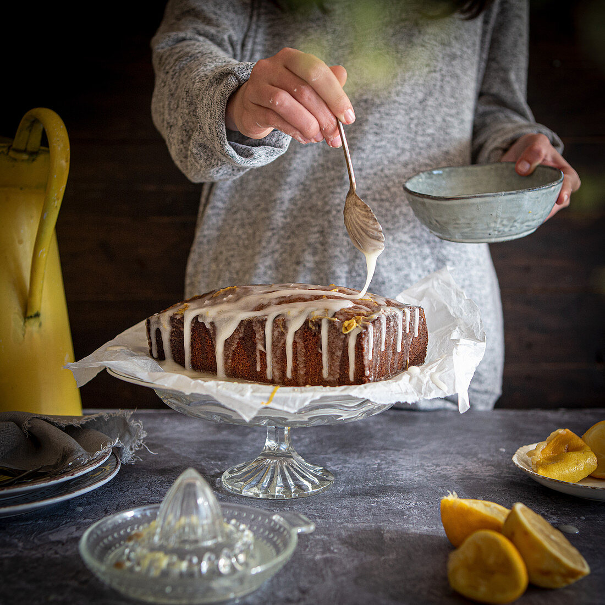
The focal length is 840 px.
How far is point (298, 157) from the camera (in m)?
0.98
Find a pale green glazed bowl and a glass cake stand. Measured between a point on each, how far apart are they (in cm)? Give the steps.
Pale green glazed bowl: at (483, 201), depth ~ 74.6 cm
Glass cake stand: at (279, 447), depth ~ 70.7 cm
Gap across the image ~ 27.8 cm
Depth gap = 74.6 - 70.7 = 3.9 cm
Total distance = sqrt(gap across the image**2 + depth gap**2) = sqrt(27.8**2 + 3.9**2) = 28.1 cm
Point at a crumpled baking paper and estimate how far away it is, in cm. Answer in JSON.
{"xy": [398, 389], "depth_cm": 64.7}
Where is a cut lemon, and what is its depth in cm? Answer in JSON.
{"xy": [544, 549], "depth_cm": 52.7}
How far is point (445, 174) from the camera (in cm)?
88.3
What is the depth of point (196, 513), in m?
0.53
